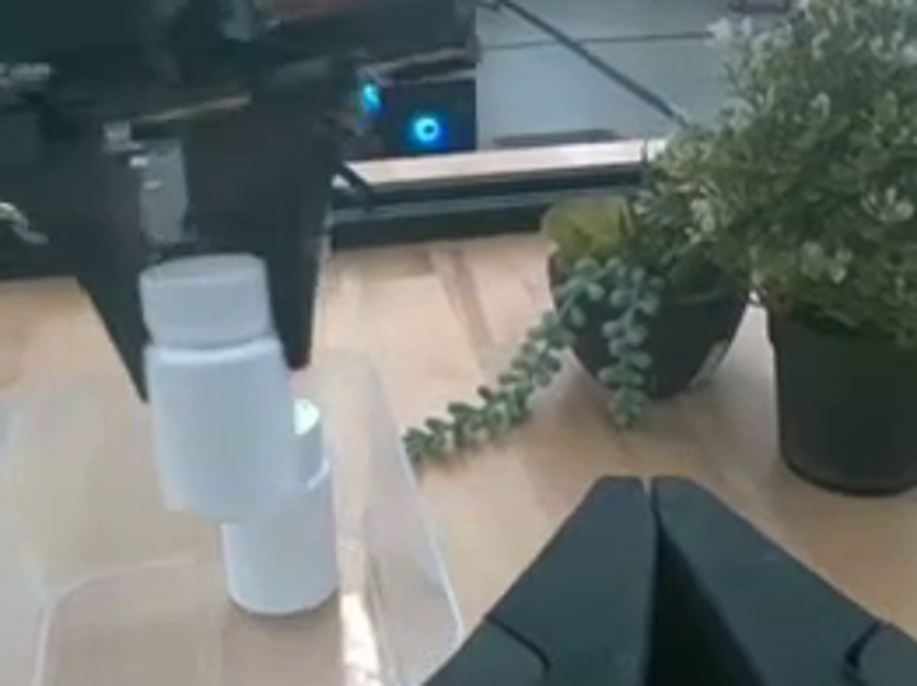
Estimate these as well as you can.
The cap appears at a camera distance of 30.9 cm.
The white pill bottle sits 31.5 cm from the camera.
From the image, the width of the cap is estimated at 3.3 cm.
